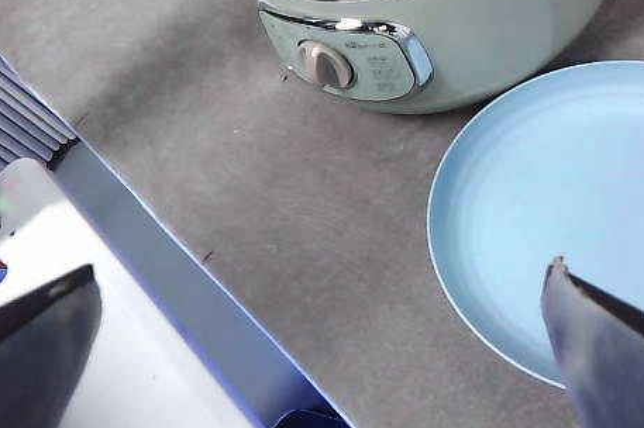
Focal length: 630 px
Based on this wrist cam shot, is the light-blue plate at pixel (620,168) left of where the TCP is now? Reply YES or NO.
NO.
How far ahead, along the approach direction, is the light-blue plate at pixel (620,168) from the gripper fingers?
About 0.234 metres.
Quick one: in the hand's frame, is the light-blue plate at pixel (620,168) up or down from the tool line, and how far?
0.069 metres down.
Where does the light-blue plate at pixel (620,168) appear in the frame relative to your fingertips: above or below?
Above.
